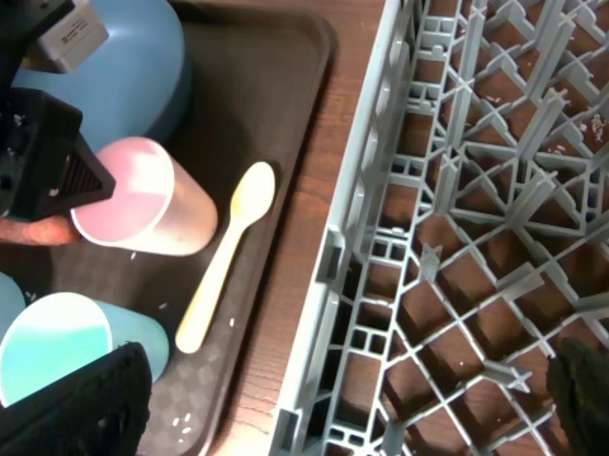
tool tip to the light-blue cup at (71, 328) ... 255 mm.
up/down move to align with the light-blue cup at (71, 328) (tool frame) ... Down by 104 mm.
